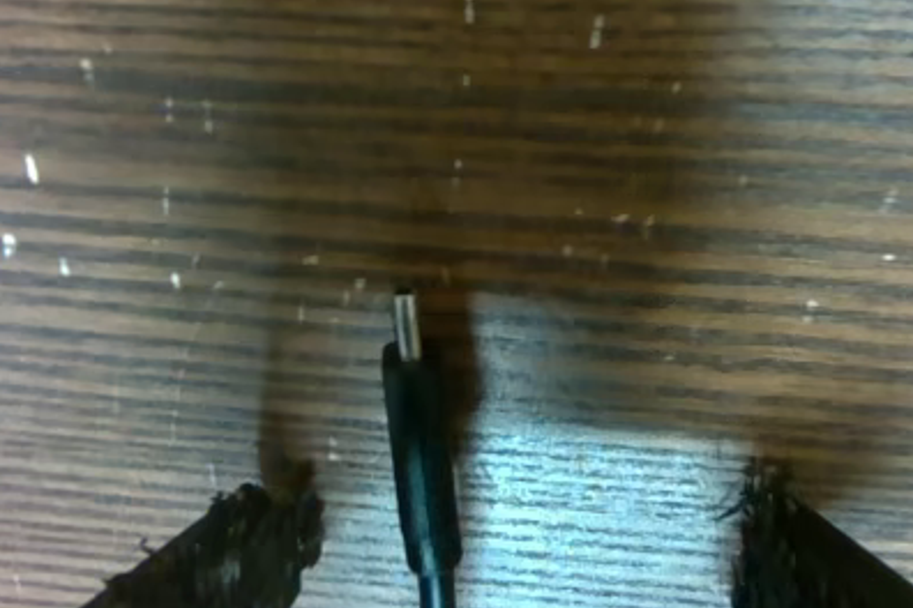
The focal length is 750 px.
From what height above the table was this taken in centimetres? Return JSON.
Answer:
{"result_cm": 7.9}
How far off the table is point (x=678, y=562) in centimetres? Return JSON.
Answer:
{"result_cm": 0.0}
